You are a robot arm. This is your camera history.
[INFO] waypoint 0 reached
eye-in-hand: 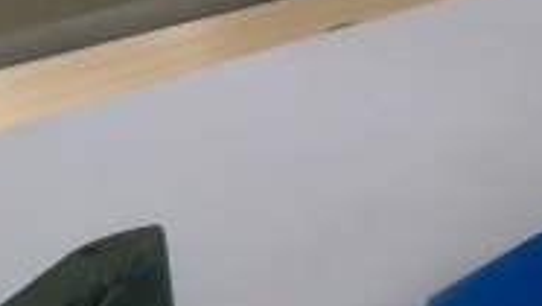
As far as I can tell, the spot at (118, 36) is 1.463 metres from the camera.
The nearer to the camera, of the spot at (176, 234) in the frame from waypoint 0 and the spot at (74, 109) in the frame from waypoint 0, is the spot at (176, 234) in the frame from waypoint 0.
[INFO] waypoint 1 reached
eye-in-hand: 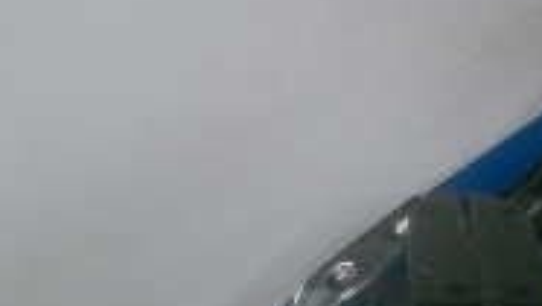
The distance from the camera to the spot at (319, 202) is 0.155 metres.
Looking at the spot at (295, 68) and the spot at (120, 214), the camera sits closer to the spot at (120, 214).
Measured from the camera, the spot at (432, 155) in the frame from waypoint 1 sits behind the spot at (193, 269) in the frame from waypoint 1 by 0.027 metres.
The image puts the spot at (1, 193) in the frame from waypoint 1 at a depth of 0.157 metres.
